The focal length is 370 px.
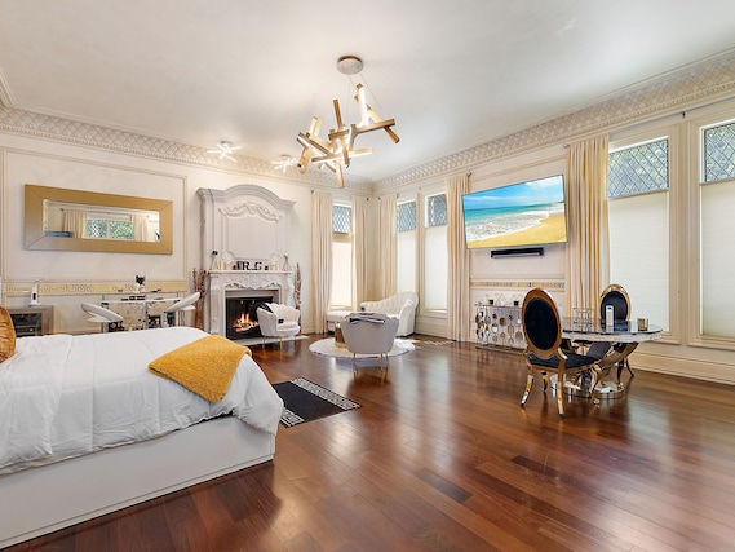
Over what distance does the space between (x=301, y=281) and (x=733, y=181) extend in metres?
6.33

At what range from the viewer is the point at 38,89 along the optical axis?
4.45 meters

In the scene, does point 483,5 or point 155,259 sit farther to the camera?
point 155,259

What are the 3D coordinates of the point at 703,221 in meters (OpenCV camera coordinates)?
(3.74, -0.61, 4.25)

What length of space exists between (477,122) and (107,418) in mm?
5582

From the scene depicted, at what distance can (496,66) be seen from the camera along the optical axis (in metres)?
4.08

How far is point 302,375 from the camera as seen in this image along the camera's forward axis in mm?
4426

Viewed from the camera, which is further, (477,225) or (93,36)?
(477,225)

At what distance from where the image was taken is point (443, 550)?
161 centimetres

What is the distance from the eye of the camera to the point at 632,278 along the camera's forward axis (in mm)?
4799

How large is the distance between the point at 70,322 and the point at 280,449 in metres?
4.57

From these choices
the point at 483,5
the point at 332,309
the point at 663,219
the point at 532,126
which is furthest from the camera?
the point at 332,309

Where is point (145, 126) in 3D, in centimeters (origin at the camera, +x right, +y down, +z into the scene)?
(-332, -223, 553)

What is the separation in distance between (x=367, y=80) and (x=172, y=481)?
4.20 metres

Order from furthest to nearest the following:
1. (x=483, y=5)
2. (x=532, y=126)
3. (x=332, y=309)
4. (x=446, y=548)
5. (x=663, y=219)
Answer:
(x=332, y=309) > (x=532, y=126) > (x=663, y=219) > (x=483, y=5) > (x=446, y=548)

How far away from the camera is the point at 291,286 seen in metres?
7.18

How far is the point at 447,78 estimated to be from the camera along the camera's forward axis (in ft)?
14.1

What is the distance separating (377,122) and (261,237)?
393cm

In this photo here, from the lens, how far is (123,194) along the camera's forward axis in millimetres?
5734

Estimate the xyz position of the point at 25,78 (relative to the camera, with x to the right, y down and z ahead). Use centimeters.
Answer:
(-390, -225, 420)

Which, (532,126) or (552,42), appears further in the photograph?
(532,126)

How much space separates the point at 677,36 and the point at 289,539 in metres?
5.14

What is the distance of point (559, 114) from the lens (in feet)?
17.3
